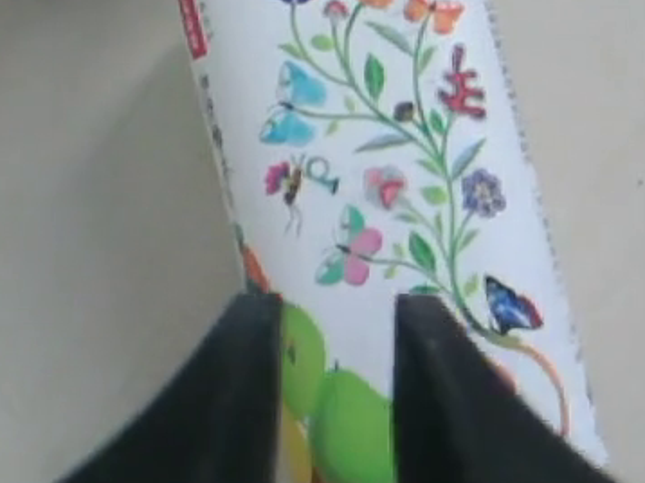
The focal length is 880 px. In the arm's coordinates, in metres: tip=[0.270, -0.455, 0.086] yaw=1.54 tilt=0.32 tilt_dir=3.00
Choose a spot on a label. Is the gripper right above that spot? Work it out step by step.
Label: at (379, 173)
Where the gripper would land: (338, 292)
Gap right in the image: about 0.007 m
Gap up in the image: about 0.021 m
Image right, in the arm's axes = (cos(yaw), sin(yaw)) = (cos(1.54), sin(1.54)) = (0.031, 1.000)
Image up, in the arm's axes = (-sin(yaw), cos(yaw)) = (-1.000, 0.031)
Move = gap right * image right + gap up * image up = 0.007 * (0.031, 1.000) + 0.021 * (-1.000, 0.031) = (-0.021, 0.008) m
Goal = tip + move = (0.270, -0.455) + (-0.021, 0.008) = (0.249, -0.447) m
Length of the move = sqrt((-0.021)^2 + 0.008^2) = 0.022 m
Lined up (within 0.02 m)? 0.022 >= 0.02, so no
